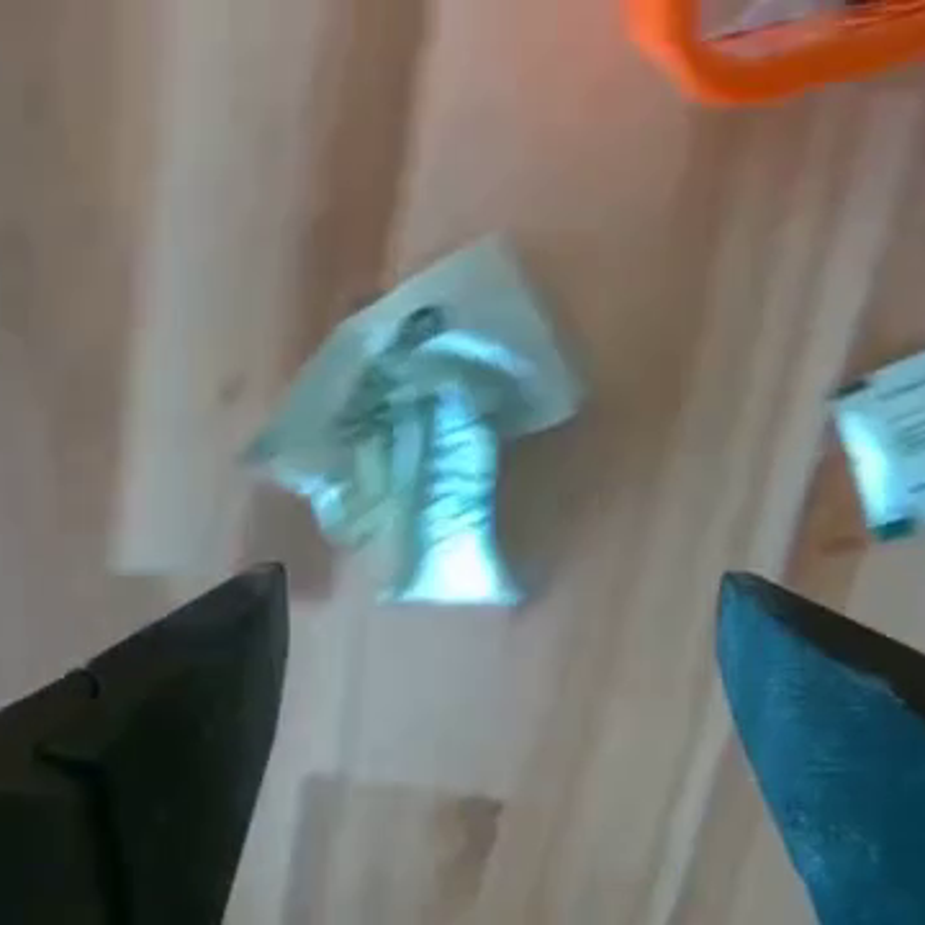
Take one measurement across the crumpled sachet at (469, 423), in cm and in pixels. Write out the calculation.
True size ≈ 5.8 cm
Opposite edges: (343, 545), (558, 339)
Apparent size = sqrt((558 - 343)^2 + (545 - 339)^2) = 298 px
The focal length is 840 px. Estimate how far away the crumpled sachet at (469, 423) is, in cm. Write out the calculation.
Distance = focal length * true size / apparent size = 840 * 5.8 / 298 = 16.3 cm
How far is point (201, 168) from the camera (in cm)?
14.8
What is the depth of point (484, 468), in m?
0.16
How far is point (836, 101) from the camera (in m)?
0.15
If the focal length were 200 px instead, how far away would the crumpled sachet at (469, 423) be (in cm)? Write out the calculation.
Distance = focal length * true size / apparent size = 200 * 5.8 / 298 = 3.9 cm
